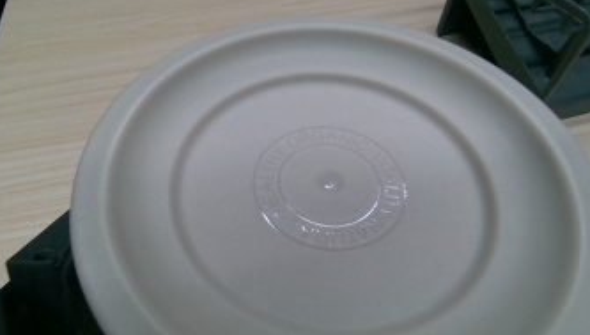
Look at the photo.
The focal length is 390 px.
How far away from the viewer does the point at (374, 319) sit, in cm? 6.5 cm or so.
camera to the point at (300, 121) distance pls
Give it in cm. The camera is 9.0 cm from the point at (300, 121).
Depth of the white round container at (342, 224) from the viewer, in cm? Roughly 7.8 cm from the viewpoint.
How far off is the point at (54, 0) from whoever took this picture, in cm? Estimated at 28.8 cm.
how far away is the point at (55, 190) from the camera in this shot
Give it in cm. Close to 17.8 cm.
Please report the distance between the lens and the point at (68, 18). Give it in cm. Depth: 27.3 cm.
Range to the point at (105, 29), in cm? About 26.6 cm from the camera.
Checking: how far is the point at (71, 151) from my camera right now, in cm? Looks like 19.3 cm.
